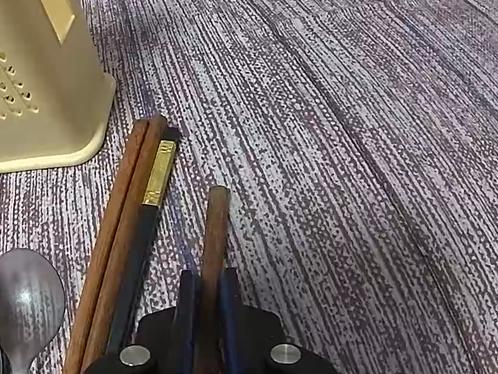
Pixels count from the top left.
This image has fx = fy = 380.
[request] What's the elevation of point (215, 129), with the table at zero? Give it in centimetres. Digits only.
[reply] 0.0
